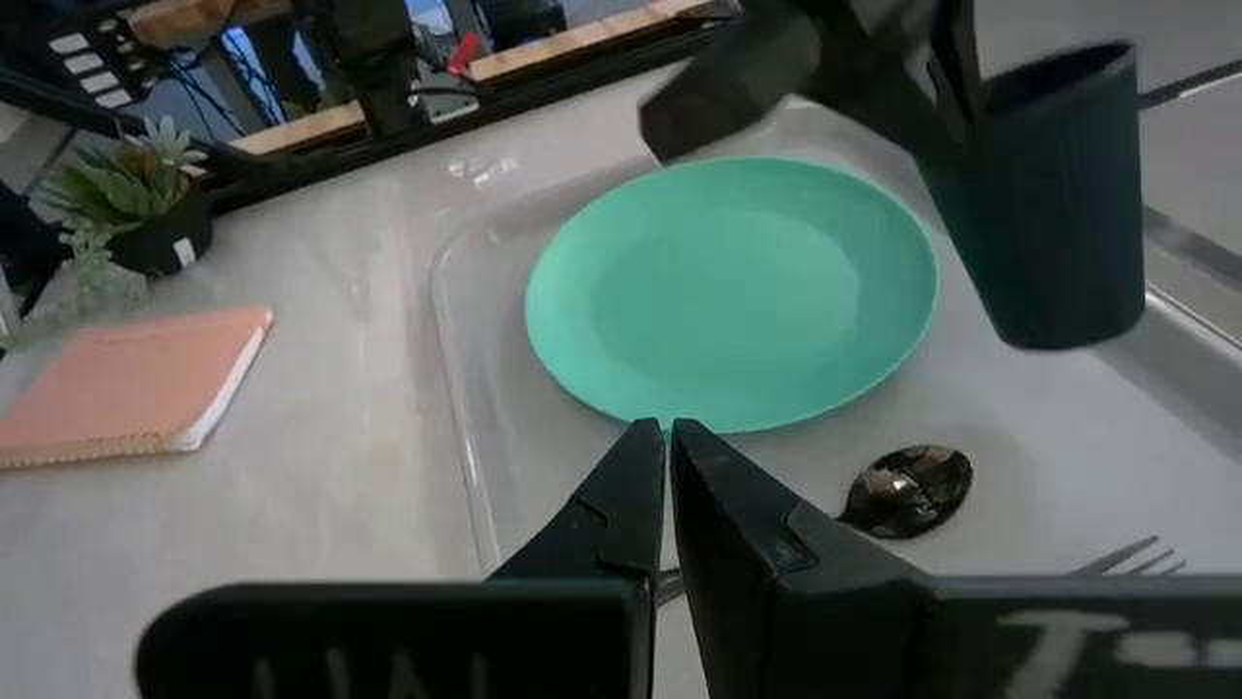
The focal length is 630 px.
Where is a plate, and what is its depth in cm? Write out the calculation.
Position in the image: (734, 284)
Edge pixels: (525, 318), (936, 272)
Apparent size = sqrt((936 - 525)**2 + (318 - 272)**2) = 414 px
Physical size ~ 23.7 cm
Depth = focal length * physical size / apparent size = 630 * 23.7 / 414 = 36.1 cm
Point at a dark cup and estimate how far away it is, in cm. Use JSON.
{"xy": [1037, 195], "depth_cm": 22.9}
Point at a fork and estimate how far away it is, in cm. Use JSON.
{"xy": [1167, 554], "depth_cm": 24.5}
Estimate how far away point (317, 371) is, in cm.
42.5
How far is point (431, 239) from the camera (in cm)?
50.8
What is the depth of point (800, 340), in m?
0.354
